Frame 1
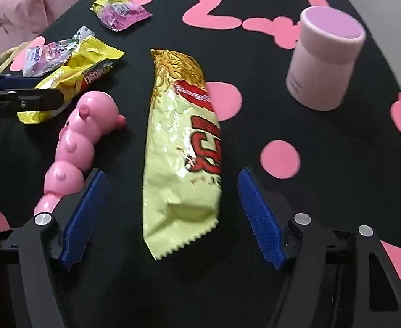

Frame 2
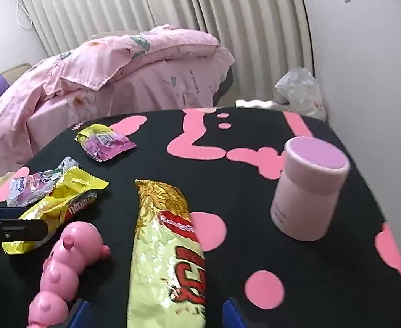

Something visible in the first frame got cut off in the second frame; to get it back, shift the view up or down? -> Down.
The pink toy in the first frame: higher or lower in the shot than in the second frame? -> Higher.
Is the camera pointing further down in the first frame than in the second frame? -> Yes.
